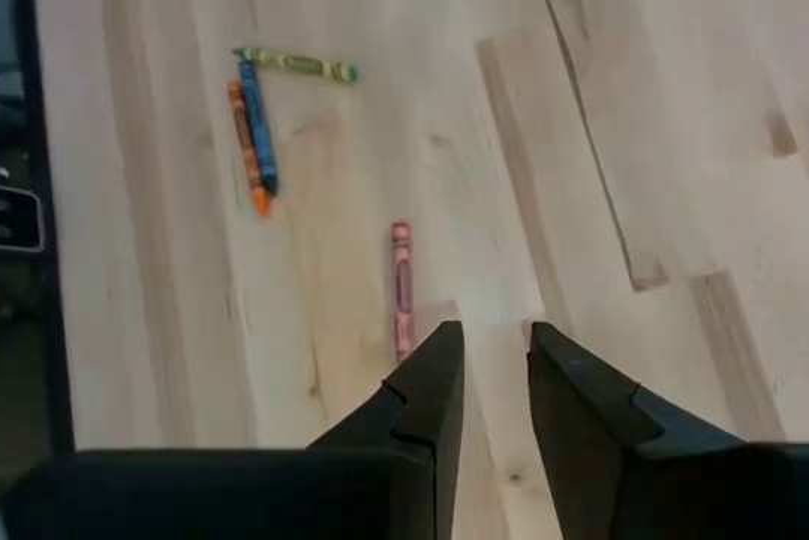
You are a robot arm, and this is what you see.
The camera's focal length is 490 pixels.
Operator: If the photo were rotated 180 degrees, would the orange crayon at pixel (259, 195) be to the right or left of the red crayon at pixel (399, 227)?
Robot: right
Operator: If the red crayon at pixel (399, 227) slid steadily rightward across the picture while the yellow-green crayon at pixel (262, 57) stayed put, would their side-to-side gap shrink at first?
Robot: no
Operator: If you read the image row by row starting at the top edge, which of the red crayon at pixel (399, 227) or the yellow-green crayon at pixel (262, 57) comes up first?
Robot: the yellow-green crayon
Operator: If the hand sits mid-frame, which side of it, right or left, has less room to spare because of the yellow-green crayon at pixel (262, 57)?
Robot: left
